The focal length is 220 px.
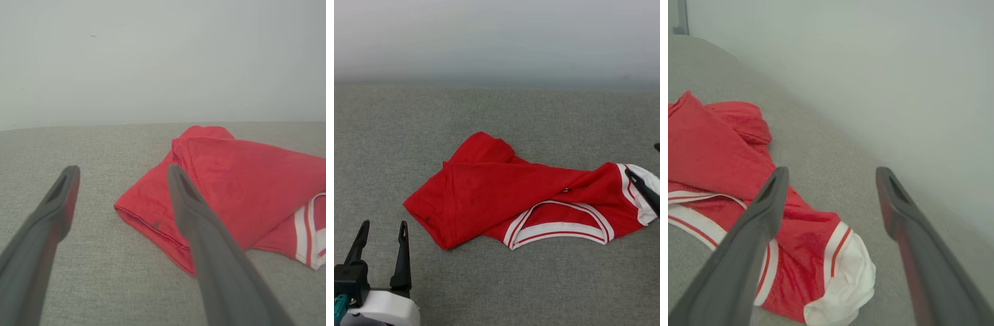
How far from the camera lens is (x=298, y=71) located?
2.023 feet

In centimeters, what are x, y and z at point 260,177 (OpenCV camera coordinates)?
(10.0, 1.5, 24.7)

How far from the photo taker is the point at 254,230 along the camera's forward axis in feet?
0.717

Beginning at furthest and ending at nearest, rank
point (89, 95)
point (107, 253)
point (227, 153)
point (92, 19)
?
point (89, 95)
point (92, 19)
point (227, 153)
point (107, 253)

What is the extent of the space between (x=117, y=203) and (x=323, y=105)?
70.6 cm

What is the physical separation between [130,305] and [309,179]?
0.739 feet

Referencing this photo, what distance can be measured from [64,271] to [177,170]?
161 mm

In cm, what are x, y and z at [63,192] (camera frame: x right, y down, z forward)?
(-3.8, 1.1, 8.1)

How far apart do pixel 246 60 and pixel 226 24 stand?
4.17 inches

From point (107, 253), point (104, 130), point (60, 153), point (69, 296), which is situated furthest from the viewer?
point (104, 130)

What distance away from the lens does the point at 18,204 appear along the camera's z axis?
25.0 cm

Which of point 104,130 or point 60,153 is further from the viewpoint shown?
point 104,130

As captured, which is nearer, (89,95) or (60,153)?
(60,153)

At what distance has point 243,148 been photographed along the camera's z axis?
0.854ft

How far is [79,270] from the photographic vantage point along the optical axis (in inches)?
7.60

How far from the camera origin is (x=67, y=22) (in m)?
0.492

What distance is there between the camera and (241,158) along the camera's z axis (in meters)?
0.251

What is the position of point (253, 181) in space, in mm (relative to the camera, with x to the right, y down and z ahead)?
(91, 18, 242)

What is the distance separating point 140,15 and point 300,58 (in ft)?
1.380

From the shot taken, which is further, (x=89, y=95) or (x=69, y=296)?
(x=89, y=95)

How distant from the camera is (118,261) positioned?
0.203m

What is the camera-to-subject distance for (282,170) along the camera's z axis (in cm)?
26.3

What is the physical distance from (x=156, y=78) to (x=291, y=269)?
510 mm
